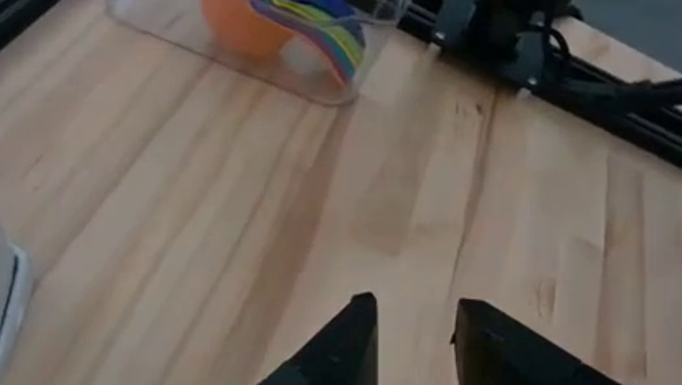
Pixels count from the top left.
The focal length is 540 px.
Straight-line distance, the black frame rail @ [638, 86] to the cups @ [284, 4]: 385 millimeters.
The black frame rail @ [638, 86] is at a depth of 562 millimeters.
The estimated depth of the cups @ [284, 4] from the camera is 439 millimeters.
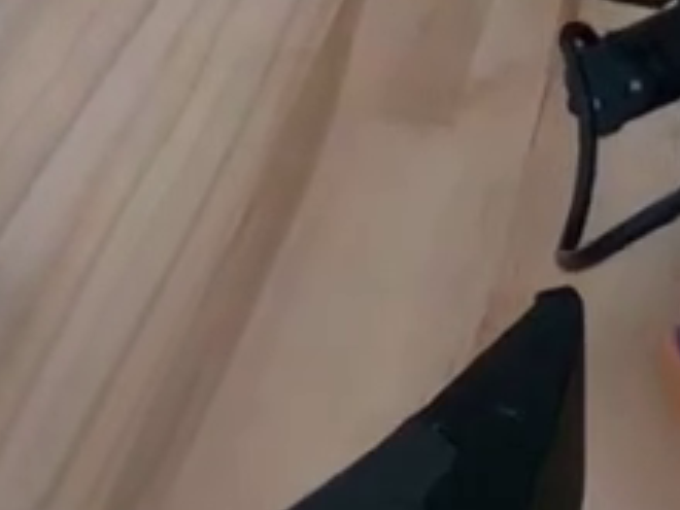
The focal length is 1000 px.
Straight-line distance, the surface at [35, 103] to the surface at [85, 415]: 214 millimeters.
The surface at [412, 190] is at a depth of 544 millimeters.
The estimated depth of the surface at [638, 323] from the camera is 472 millimeters.
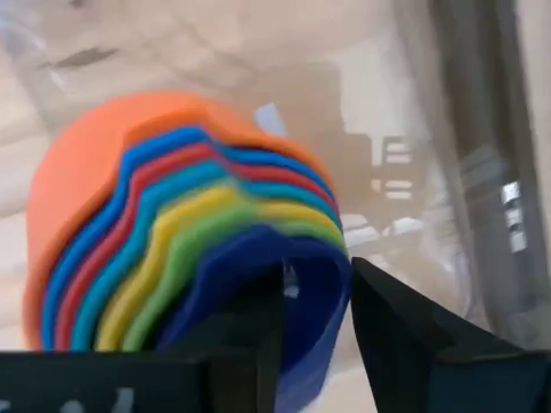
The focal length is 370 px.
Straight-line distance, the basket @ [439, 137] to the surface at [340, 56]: 52 millimeters.
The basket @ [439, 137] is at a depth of 153 millimeters.
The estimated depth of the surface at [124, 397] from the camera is 36 millimeters.
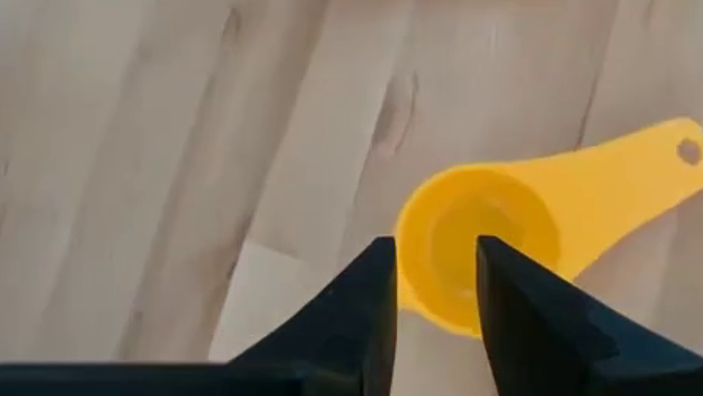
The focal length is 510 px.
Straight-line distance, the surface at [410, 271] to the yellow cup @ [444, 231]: 21 millimeters.
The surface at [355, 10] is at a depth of 248 millimeters.
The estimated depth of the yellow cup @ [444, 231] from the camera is 205 millimeters.
